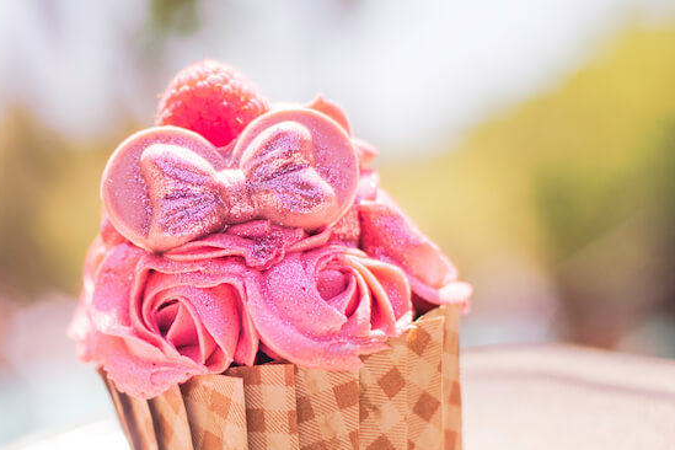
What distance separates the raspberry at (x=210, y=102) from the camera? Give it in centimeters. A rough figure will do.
approximately 24 centimeters
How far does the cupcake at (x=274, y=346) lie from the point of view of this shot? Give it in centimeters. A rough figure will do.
approximately 22 centimeters
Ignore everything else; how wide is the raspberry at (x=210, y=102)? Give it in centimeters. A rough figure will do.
approximately 2 centimeters
